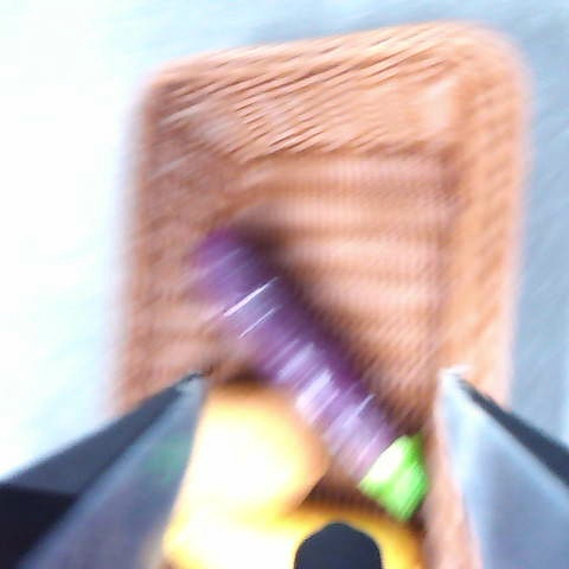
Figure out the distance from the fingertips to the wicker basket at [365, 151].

The wicker basket at [365, 151] is 181 millimetres away.

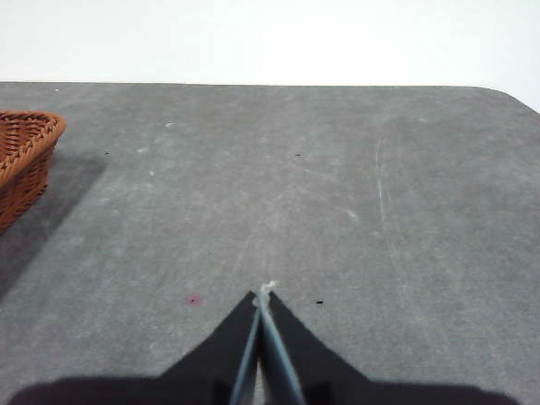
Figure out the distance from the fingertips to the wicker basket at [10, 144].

The wicker basket at [10, 144] is 390 millimetres away.

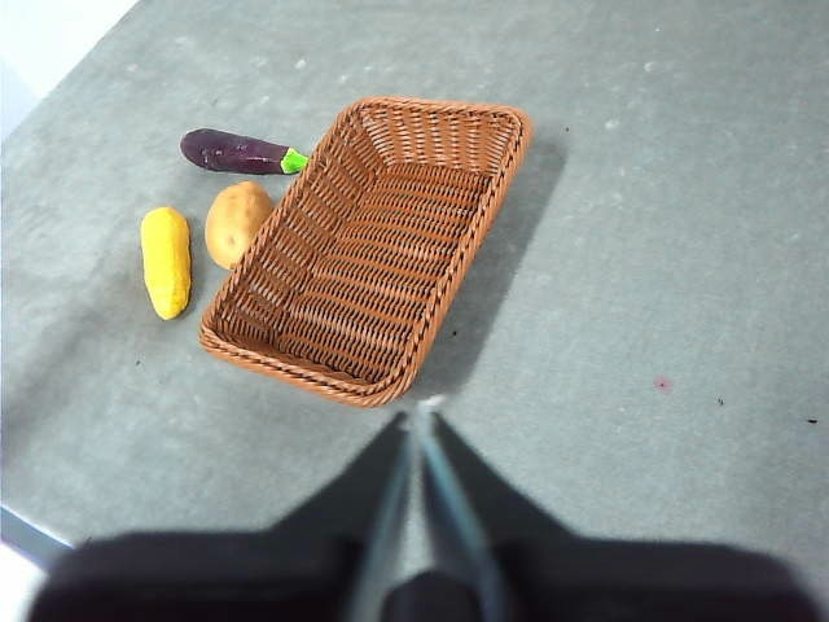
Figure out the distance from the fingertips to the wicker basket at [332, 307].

The wicker basket at [332, 307] is 389 millimetres away.

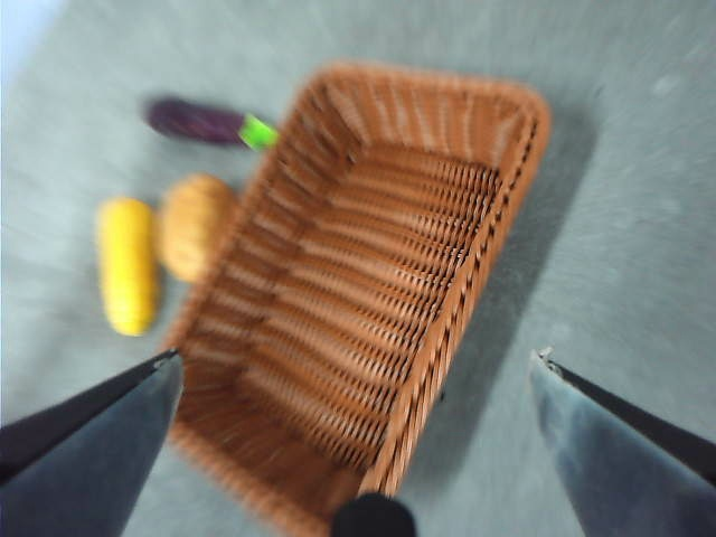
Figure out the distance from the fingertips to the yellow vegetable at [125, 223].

The yellow vegetable at [125, 223] is 392 millimetres away.

